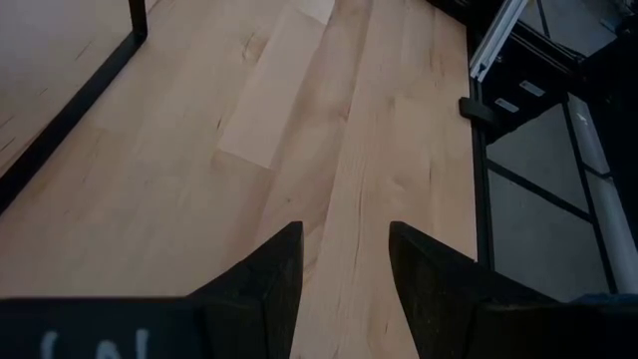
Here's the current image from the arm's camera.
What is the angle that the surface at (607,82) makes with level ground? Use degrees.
87

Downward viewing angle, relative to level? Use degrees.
55

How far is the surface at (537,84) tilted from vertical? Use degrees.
11

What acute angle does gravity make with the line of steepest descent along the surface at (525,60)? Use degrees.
14

